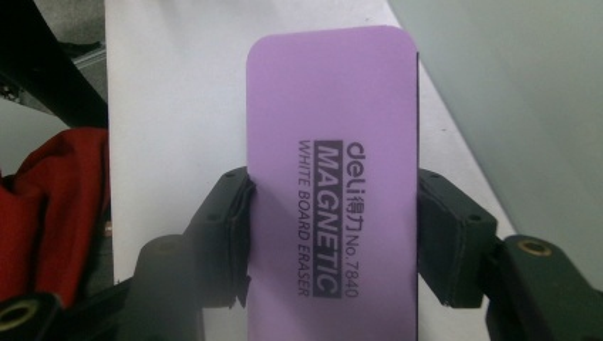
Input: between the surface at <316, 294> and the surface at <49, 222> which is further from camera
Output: surface at <49, 222>
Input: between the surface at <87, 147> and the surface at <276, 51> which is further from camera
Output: surface at <87, 147>
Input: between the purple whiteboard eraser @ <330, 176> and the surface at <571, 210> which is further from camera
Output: surface at <571, 210>
